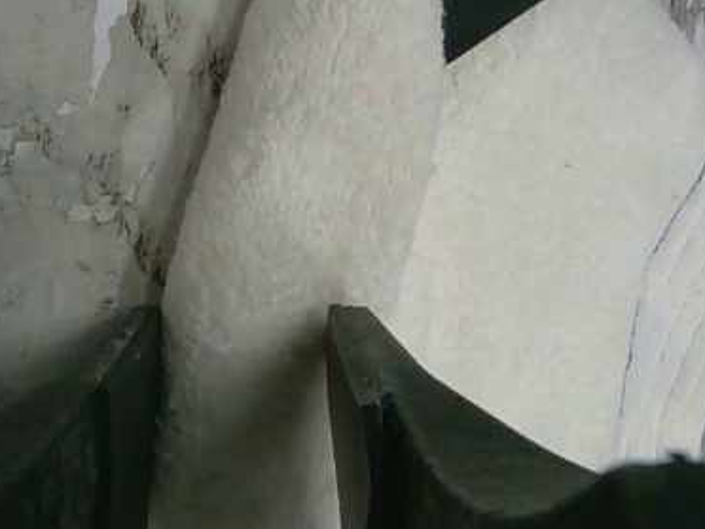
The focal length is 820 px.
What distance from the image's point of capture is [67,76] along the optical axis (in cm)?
13.1

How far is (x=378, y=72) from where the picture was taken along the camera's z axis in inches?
6.01

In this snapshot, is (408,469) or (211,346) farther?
(211,346)

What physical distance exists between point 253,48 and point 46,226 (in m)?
0.048

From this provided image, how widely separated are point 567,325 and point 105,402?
17.3 cm

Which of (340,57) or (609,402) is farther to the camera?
(609,402)

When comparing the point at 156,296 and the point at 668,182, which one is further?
the point at 668,182

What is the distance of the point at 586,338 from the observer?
0.255m

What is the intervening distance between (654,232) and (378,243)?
140 millimetres

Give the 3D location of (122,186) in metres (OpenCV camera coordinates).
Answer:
(-0.041, -0.014, 0.143)

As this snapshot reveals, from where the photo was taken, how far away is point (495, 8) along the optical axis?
16.6cm

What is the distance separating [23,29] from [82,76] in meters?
0.013

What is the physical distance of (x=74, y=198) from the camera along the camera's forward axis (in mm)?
136

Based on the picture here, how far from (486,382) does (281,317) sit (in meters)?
0.085

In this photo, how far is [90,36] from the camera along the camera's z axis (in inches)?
5.20

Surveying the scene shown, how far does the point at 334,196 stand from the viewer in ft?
0.499

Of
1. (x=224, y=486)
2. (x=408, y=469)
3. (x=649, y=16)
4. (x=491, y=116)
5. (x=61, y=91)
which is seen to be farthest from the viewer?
(x=649, y=16)

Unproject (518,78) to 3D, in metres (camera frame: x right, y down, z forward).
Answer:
(0.039, -0.045, 0.199)

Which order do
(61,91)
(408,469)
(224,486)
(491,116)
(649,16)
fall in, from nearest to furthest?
(408,469) → (61,91) → (224,486) → (491,116) → (649,16)

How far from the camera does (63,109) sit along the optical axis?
13.1cm

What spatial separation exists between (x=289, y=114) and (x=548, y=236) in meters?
0.104

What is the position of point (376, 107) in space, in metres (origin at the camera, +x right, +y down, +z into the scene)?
(0.004, -0.030, 0.154)

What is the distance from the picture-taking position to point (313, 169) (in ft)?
0.488
